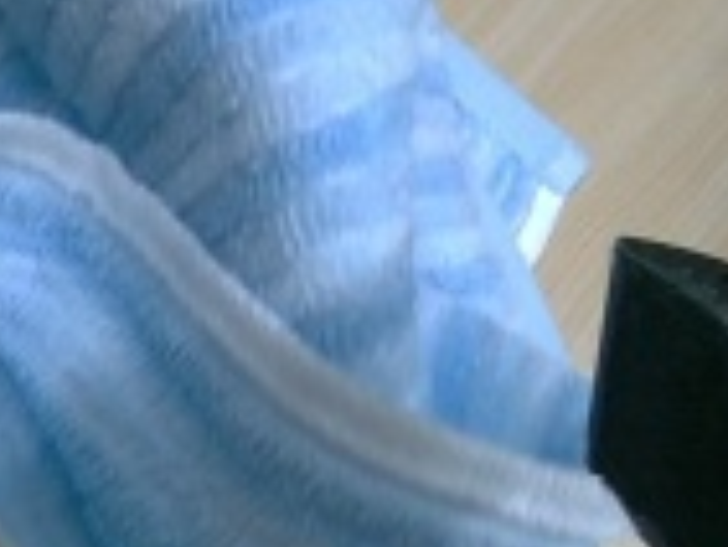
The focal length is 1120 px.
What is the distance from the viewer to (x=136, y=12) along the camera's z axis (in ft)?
0.436

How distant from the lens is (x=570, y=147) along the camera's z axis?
0.853 ft

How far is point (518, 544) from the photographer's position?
0.114m

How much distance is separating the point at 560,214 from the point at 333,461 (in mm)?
143

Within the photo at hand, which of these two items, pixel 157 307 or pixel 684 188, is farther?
pixel 684 188

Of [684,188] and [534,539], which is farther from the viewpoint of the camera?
[684,188]

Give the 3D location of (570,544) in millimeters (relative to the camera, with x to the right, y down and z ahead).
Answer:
(19, 26, 112)

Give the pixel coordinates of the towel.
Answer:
(178, 250)

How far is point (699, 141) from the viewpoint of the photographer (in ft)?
0.933

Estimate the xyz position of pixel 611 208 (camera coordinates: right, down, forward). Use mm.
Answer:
(54, -15, 262)

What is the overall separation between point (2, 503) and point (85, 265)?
3.0cm

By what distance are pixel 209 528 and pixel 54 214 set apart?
0.136 feet

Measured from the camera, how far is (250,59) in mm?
130

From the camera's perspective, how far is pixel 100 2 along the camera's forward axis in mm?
135

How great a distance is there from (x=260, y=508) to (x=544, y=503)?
3.2cm

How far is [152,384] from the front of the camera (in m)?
0.129

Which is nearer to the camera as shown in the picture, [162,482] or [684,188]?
[162,482]

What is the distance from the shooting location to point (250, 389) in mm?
123
